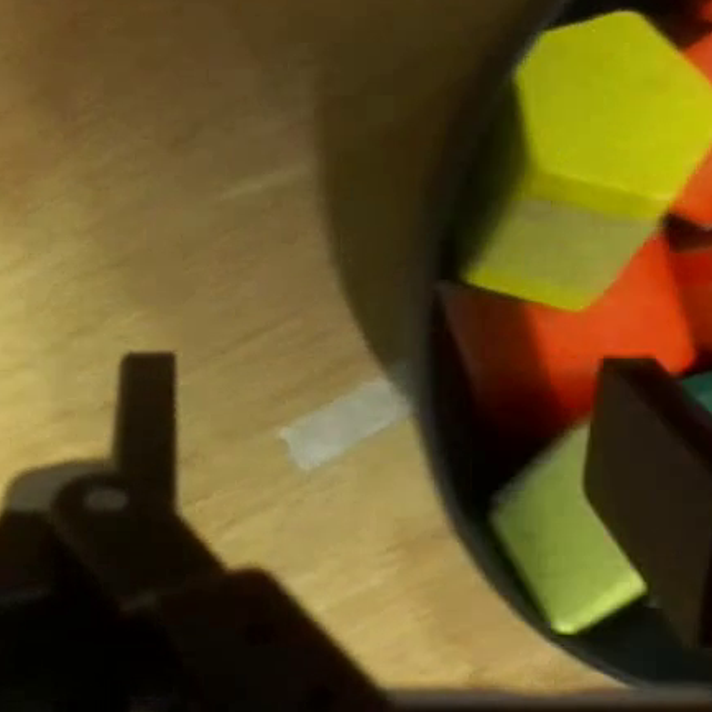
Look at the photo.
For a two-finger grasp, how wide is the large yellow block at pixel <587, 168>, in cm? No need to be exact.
3 centimetres

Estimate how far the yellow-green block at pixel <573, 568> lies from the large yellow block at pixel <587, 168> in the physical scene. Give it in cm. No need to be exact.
8 centimetres

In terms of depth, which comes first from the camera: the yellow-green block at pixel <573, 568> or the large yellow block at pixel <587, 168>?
the large yellow block

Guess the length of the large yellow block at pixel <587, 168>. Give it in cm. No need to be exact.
5 centimetres

